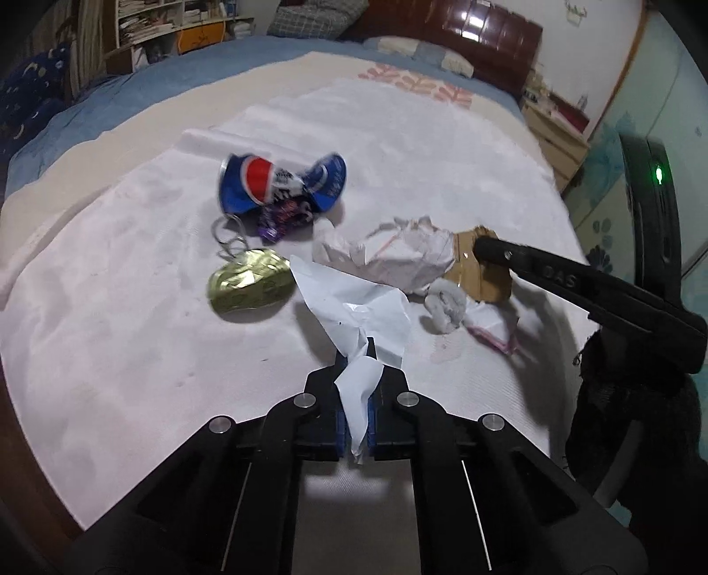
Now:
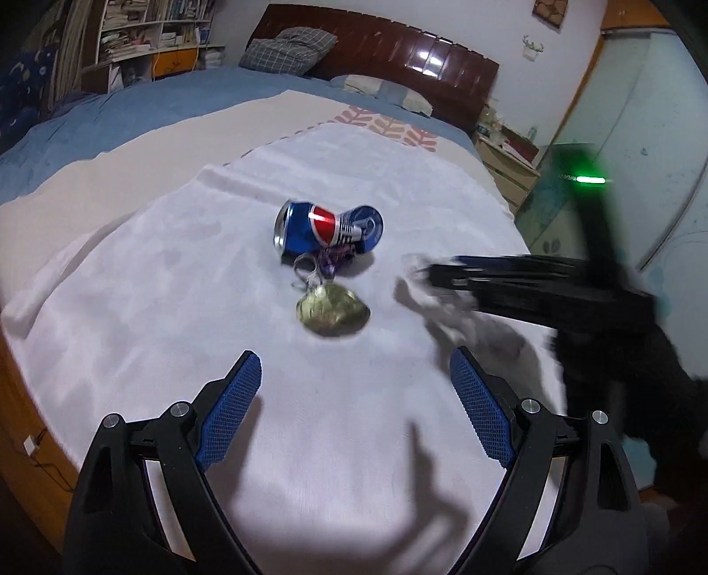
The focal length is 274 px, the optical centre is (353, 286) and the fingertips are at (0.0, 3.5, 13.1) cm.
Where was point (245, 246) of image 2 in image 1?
[193, 210]
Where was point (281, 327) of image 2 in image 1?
[187, 299]
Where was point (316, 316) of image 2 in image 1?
[225, 286]
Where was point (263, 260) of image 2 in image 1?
[203, 224]
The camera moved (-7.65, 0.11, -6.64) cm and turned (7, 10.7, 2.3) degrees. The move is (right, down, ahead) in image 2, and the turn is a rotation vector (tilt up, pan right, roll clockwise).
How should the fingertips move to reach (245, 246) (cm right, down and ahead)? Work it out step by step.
Same point in image 1: (193, 210)
Lens distortion: too large to triangulate
Depth ≈ 25.0 cm
Right of the camera ≈ -10.5 cm
Down from the camera ≈ -3.8 cm
Offset = (right, down, depth) − fingertips = (-10.5, -3.8, 25.0) − (0.0, 3.5, 13.1) = (-10.5, -7.3, 11.9) cm
Between the fingers? no
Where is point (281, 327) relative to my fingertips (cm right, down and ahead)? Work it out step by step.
Same point in image 1: (187, 299)
Lens distortion: too large to triangulate
Depth ≈ 19.1 cm
Right of the camera ≈ -5.2 cm
Down from the camera ≈ 3.0 cm
Offset = (right, down, depth) − fingertips = (-5.2, 3.0, 19.1) − (0.0, 3.5, 13.1) = (-5.2, -0.5, 6.0) cm
Between the fingers? no
